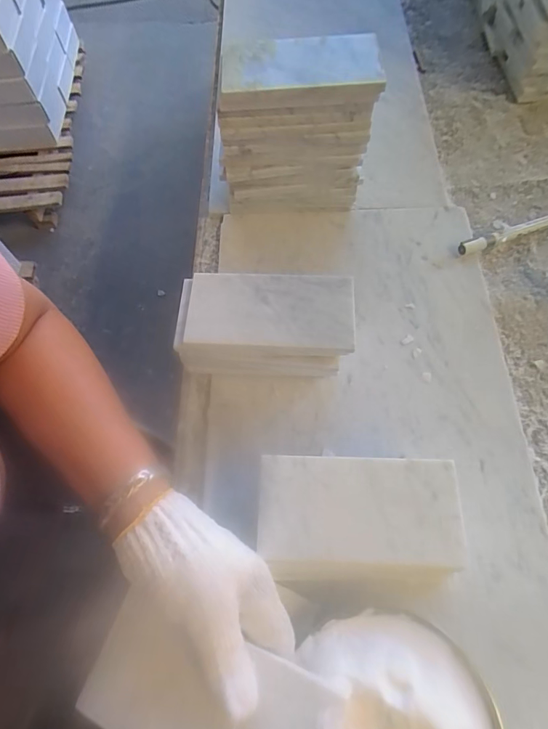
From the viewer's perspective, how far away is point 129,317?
4.306ft

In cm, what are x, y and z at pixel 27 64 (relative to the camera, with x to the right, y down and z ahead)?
(-68.0, -82.7, 111.9)

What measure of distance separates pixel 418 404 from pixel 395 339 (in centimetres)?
7.3

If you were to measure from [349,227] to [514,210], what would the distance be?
0.693 feet

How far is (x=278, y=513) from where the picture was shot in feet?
1.066

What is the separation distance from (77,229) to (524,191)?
130.5 centimetres

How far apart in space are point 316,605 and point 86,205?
1447 mm

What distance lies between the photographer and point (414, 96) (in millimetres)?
601

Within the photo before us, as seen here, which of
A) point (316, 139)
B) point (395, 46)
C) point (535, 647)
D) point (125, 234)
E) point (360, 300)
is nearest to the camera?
point (535, 647)

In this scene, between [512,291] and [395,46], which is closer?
[512,291]

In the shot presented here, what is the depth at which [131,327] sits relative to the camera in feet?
4.296

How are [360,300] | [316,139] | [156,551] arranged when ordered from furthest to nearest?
1. [360,300]
2. [316,139]
3. [156,551]

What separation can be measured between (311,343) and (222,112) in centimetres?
23.4

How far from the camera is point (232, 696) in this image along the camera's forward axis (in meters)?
0.238

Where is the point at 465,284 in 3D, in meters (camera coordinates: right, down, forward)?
(0.211, -0.089, 0.464)

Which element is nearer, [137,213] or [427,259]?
[427,259]

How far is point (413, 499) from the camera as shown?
0.326 m

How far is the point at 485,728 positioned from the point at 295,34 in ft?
3.061

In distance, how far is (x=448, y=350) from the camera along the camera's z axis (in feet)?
1.438

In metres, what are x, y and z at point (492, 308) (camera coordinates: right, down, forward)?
(0.242, -0.063, 0.469)

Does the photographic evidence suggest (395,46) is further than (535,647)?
Yes

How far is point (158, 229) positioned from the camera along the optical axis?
4.542 feet

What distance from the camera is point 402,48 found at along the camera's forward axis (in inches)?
25.52
